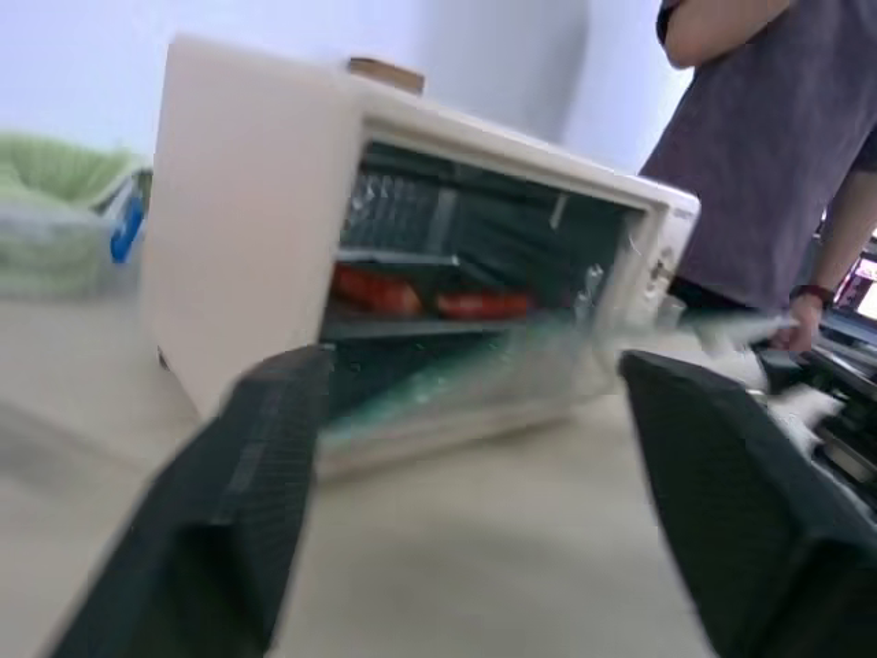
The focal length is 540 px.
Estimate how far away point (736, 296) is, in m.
0.957
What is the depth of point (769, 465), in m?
0.065
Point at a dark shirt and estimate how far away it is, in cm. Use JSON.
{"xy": [774, 119], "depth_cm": 89.0}
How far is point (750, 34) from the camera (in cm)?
86.9
